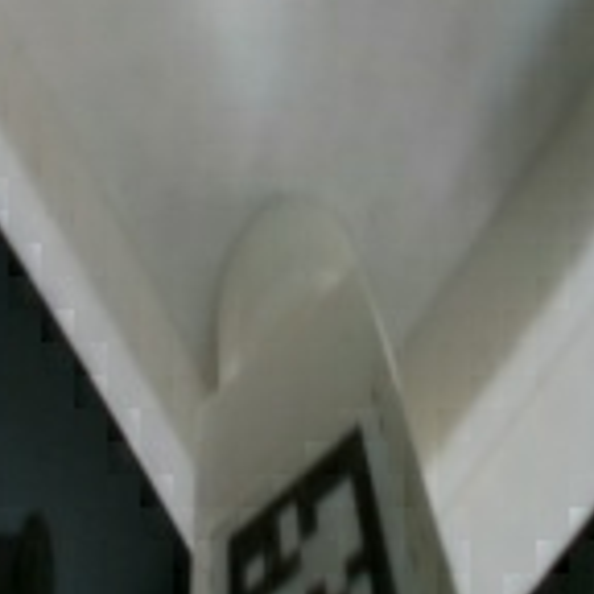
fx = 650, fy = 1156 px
Input: What's the range from the camera to the point at x=92, y=418? Roughly is fine.
Output: ~14 cm
Input: Need depth of the point at x=278, y=117 from the camera. Roughly is fine.
Output: ~13 cm
Input: What is the true 3D distance from the point at x=92, y=418 to the point at x=35, y=154? Roughly is fine.
Output: ~4 cm
Input: Tell me the distance from the viewpoint to the point at x=138, y=92. Roughly is fine.
Output: ~13 cm
Input: Tell me the distance between the camera and the point at x=488, y=220. Roughly is fine.
Output: ~14 cm
Input: How far into the scene is the point at x=35, y=154, counting from the camera? Roughly is fine.
Output: ~11 cm
Input: Please report the distance between the lens and the point at x=402, y=30. Roughly is fine.
Output: ~13 cm
